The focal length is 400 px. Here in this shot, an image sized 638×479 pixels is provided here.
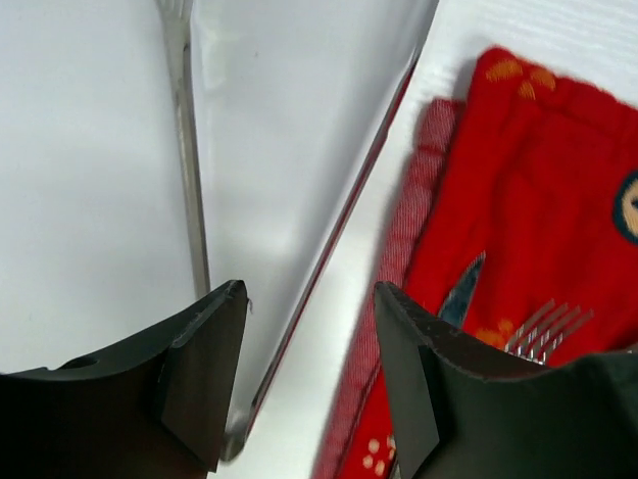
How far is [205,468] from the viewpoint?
99 mm

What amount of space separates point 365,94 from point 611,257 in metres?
0.14

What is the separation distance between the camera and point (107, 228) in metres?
0.21

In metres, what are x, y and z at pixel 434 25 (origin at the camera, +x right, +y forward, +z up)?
(0.055, 0.188, 0.102)

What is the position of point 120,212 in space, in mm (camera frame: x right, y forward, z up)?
(-104, 211, 14)

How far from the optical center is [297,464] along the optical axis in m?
0.23

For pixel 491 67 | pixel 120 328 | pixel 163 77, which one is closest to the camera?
pixel 491 67

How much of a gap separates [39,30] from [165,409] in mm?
215

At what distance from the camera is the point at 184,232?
0.21 meters

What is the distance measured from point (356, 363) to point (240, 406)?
7.1cm

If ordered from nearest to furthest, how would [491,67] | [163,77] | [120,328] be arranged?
[491,67], [163,77], [120,328]

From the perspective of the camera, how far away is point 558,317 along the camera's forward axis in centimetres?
19.0

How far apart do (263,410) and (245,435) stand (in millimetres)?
20

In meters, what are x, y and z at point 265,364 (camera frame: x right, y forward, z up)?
(-0.029, 0.218, -0.068)

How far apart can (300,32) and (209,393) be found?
16.7cm

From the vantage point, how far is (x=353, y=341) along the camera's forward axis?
213mm

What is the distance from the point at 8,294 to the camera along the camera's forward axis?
222 millimetres

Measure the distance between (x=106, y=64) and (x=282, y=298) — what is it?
0.484 ft

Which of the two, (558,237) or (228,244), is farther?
(228,244)

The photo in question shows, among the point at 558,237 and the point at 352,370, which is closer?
the point at 558,237

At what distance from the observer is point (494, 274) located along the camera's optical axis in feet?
0.63

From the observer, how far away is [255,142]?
0.20 metres
